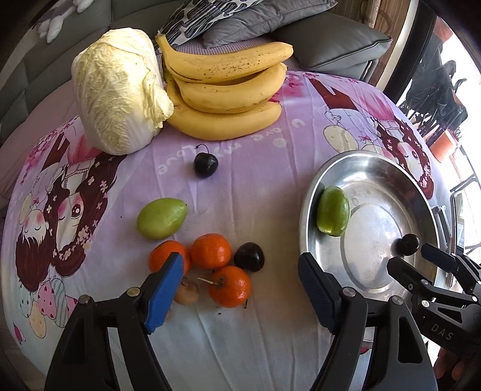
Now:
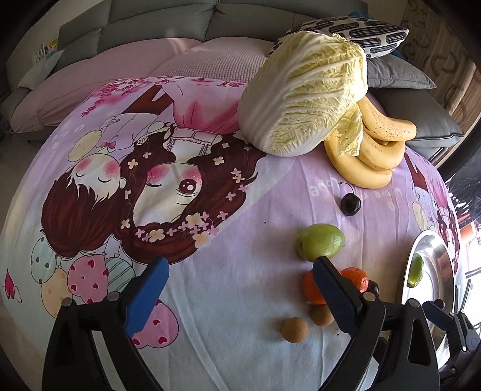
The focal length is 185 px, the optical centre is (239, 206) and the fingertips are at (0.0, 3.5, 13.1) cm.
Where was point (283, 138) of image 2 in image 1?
[114, 140]
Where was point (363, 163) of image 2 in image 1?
[214, 114]
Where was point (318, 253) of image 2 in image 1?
[155, 232]
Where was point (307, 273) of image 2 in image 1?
[153, 252]
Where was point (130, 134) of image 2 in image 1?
[44, 187]
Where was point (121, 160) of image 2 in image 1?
[43, 209]
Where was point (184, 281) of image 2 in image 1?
[84, 281]
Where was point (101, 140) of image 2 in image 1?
[32, 199]
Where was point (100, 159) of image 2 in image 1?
[33, 215]
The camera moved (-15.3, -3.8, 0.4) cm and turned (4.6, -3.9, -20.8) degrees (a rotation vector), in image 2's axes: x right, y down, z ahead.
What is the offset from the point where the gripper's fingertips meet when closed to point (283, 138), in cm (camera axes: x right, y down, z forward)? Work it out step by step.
Match in image 1: (114, 140)
Lens distortion: too large to triangulate
Estimated depth ≈ 19.0 cm
Right of the camera ≈ 4.8 cm
Down from the camera ≈ -7.6 cm
From the fingertips = (right, down, depth) − fingertips = (4.8, -7.6, 19.0) − (0.0, 3.5, 13.1) = (4.8, -11.1, 5.9) cm
Between the fingers? no
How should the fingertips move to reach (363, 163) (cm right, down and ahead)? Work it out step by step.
Match in image 1: (214, 114)
Lens distortion: too large to triangulate
Estimated depth ≈ 21.9 cm
Right of the camera ≈ 17.9 cm
Down from the camera ≈ -6.3 cm
From the fingertips = (right, down, depth) − fingertips = (17.9, -6.3, 21.9) − (0.0, 3.5, 13.1) = (17.9, -9.8, 8.8) cm
Between the fingers? no
